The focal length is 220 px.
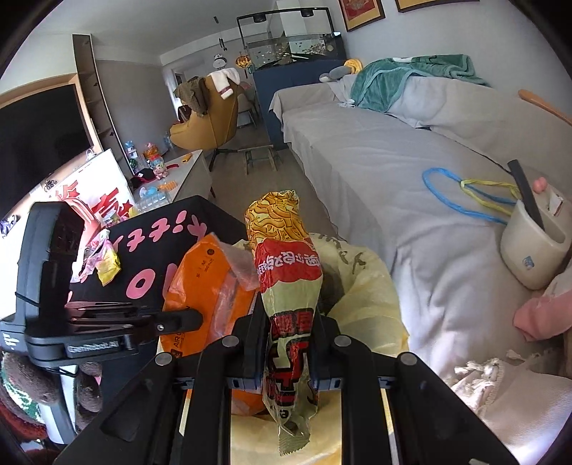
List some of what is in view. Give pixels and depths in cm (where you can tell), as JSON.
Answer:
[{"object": "orange bag", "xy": [203, 286], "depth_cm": 17.3}, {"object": "grey sofa", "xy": [375, 150], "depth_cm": 62.8}, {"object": "beige holder", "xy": [532, 250]}]

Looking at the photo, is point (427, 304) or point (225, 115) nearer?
point (427, 304)

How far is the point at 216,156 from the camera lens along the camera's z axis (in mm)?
2421

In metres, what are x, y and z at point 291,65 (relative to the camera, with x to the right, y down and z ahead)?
(0.065, -1.696, 1.614)

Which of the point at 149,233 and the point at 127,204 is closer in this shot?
the point at 149,233

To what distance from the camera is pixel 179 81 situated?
4295mm

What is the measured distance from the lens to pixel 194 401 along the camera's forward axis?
0.047 meters

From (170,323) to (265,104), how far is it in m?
2.194

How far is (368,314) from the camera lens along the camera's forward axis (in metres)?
0.163

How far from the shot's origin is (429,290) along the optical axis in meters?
0.271

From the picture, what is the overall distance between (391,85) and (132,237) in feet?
4.691

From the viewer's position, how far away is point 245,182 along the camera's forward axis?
5.507 feet

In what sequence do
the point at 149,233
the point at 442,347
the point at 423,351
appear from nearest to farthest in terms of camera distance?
1. the point at 442,347
2. the point at 423,351
3. the point at 149,233

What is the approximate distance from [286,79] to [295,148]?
0.984 meters

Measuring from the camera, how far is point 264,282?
97 millimetres

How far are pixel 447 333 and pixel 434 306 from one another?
47mm

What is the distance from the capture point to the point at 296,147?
1.326 m

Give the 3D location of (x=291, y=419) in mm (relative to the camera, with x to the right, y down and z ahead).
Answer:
(3, 81, 78)
